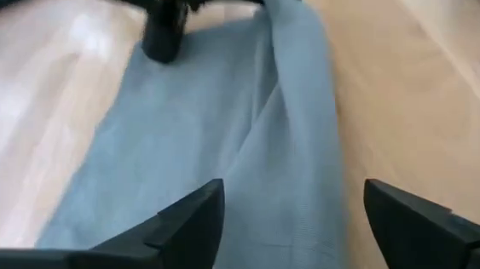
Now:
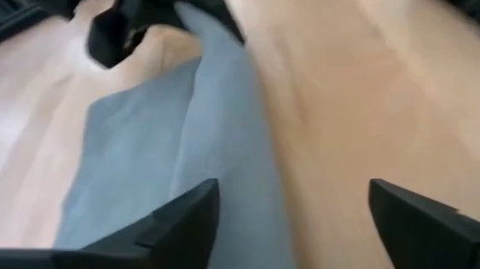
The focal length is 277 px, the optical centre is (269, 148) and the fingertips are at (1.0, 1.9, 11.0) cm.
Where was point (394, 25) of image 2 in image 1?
[438, 24]
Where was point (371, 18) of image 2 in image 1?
[413, 15]
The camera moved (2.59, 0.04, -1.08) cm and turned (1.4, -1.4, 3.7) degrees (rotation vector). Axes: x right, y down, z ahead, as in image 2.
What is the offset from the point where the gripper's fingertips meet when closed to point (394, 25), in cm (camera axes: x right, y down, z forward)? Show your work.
Same point in image 1: (438, 24)
Lens distortion: small
Without the rotation = (438, 24) rotated by (-1.4, 1.4, -3.7) degrees = (437, 19)
Disparity in x = 437 − 394 = 43 px
Pixels from centre = 437 − 269 = 168 px
Depth = (focal length × move right − pixels from centre × move ahead) / disparity = (277 × 2.59 − 168 × (-1.08)) / 43 = (717.43 − (-181.44)) / 43 = 898.87 / 43 = 20.9 cm
Right of the camera = (x − centre x) × depth / focal length = (394 − 269) × 20.9 / 277 = 9.4 cm
Down from the camera = (y − centre y) × depth / focal length = (25 − 148) × 20.9 / 277 = -9.3 cm
Offset = (right, down, depth) − fingertips = (9.4, -9.3, 20.9) − (1.0, 1.9, 11.0) = (8.4, -11.2, 9.9) cm
Between the fingers? no
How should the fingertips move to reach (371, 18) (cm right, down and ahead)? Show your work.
Same point in image 1: (413, 15)
Lens distortion: small
Without the rotation = (413, 15) rotated by (-1.4, 1.4, -3.7) degrees = (411, 12)
Disparity in x = 411 − 371 = 40 px
Pixels from centre = 411 − 269 = 142 px
Depth = (focal length × move right − pixels from centre × move ahead) / disparity = (277 × 2.59 − 142 × (-1.08)) / 40 = (717.43 − (-153.36)) / 40 = 870.79 / 40 = 21.8 cm
Right of the camera ≈ 8.1 cm
Down from the camera ≈ -10.4 cm
Offset = (right, down, depth) − fingertips = (8.1, -10.4, 21.8) − (1.0, 1.9, 11.0) = (7.1, -12.3, 10.8) cm
Between the fingers? no
